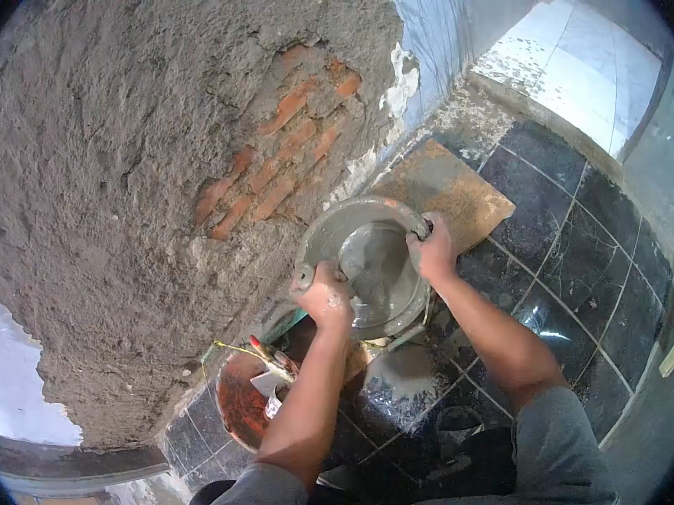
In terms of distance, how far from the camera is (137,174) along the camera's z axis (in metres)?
0.31

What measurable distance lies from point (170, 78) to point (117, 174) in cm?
16.4

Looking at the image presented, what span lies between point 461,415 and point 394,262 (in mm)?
423

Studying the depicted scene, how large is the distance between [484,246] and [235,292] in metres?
0.68

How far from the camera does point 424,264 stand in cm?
42.6

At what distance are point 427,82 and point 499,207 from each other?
42.9cm

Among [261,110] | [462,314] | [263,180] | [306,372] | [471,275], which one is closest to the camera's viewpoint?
[306,372]

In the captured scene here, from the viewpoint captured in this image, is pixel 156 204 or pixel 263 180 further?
pixel 263 180

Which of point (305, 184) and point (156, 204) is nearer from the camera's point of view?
point (156, 204)

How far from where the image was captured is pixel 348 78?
19.37 inches

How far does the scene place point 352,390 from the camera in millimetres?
617

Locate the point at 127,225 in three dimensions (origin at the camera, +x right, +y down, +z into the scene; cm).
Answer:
(-35.5, -4.7, 33.6)

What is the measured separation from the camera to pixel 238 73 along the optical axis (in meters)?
0.33

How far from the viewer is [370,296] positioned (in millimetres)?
486

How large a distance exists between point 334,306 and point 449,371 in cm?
40.5

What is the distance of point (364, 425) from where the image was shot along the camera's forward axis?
0.57 m

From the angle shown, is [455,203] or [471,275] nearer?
[471,275]

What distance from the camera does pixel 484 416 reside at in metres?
0.46

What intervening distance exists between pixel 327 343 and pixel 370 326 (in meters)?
0.14

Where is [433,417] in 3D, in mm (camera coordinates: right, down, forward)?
(242, 408, 518)

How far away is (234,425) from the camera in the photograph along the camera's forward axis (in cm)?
51.5

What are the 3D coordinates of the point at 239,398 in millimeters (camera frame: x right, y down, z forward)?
(-259, 391, 582)

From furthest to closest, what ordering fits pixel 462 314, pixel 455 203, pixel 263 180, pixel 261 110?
pixel 455 203 > pixel 263 180 > pixel 261 110 > pixel 462 314
